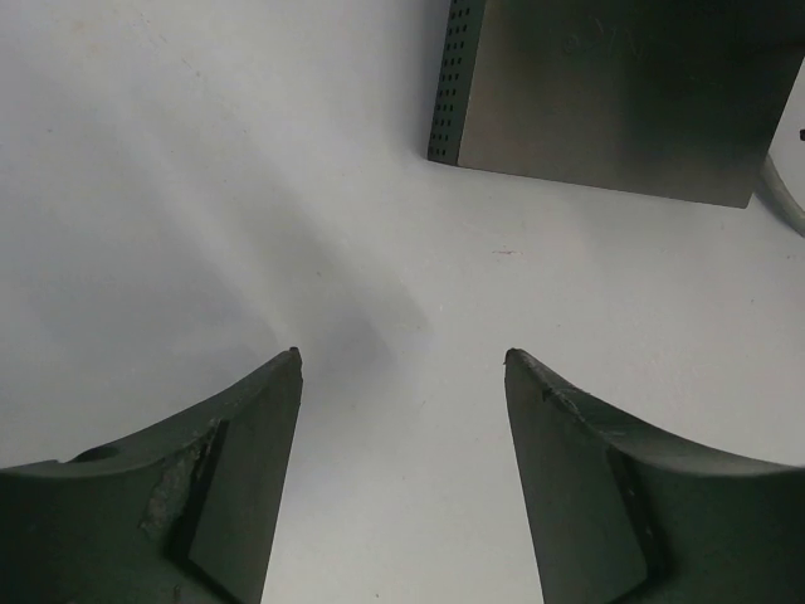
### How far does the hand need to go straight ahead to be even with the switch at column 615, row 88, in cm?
Around 10.0 cm.

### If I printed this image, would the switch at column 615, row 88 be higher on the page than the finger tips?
Yes.

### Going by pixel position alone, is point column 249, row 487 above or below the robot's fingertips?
Below.

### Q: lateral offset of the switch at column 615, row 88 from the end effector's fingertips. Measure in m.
0.082 m right.

